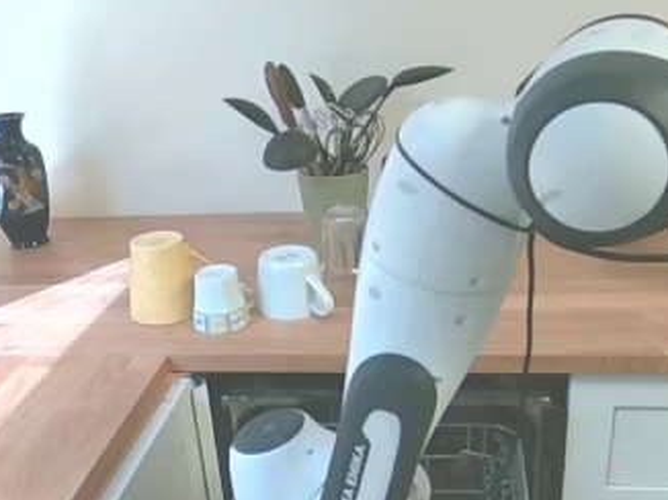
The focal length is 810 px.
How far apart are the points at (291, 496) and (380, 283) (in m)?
0.221
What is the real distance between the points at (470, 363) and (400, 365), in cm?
5.3
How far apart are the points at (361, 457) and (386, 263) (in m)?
0.147
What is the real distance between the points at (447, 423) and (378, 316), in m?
0.093
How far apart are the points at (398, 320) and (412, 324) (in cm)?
1.1
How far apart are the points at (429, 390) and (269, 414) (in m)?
0.207
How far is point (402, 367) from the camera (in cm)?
57.9
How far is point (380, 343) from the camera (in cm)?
60.0
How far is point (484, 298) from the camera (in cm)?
58.9
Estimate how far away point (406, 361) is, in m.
0.577
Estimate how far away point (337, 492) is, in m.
0.690
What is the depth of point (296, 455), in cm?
70.3
